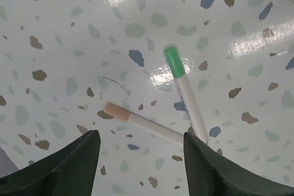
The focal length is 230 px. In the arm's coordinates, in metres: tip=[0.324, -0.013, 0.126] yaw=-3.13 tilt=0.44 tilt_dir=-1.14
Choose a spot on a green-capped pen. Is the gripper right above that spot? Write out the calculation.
Green-capped pen: pixel (186, 97)
Going straight down, the gripper lands at: (164, 73)
Gap right in the image ≈ 0.025 m
Gap up in the image ≈ -0.025 m
Image right, in the arm's axes = (cos(yaw), sin(yaw)) = (cos(-3.13), sin(-3.13)) = (-1.000, -0.012)
Image up, in the arm's axes = (-sin(yaw), cos(yaw)) = (0.012, -1.000)
Move = gap right · image right + gap up · image up = 0.025 · (-1.000, -0.012) + (-0.025) · (0.012, -1.000) = (-0.025, 0.025) m
Goal = tip + move = (0.324, -0.013) + (-0.025, 0.025) = (0.299, 0.012) m
Length of the move = √((-0.025)² + 0.025²) = 0.035 m
Lined up (within 0.02 m)? 0.035 ≥ 0.02, so no
